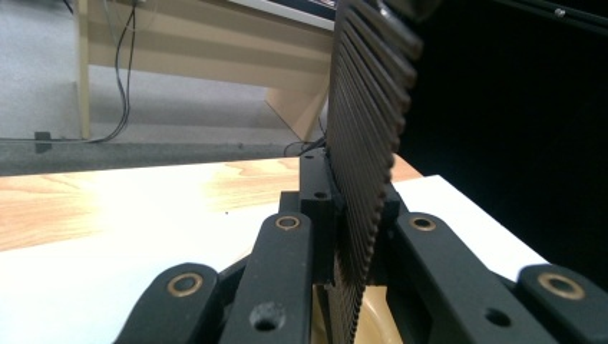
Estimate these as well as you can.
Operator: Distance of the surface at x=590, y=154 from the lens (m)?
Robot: 0.884 metres
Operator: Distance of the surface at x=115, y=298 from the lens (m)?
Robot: 0.200 metres
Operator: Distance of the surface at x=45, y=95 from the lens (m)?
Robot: 1.519 metres
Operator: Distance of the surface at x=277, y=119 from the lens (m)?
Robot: 2.103 metres
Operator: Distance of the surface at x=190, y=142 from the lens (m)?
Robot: 1.582 metres
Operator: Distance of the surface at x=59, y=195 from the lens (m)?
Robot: 0.267 metres
